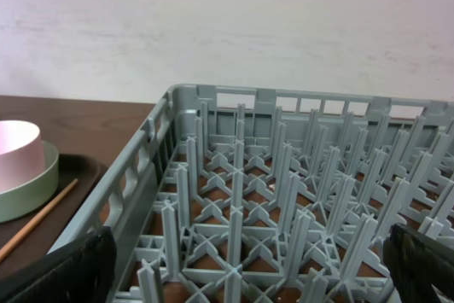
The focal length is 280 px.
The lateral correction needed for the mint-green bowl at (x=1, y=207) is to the left.
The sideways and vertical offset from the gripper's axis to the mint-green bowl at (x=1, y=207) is 0.249 meters to the left and 0.099 meters down.
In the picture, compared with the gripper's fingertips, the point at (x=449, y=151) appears higher.
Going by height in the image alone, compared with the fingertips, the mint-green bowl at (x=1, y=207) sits higher.
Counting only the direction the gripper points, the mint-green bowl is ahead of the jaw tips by 0.154 meters.
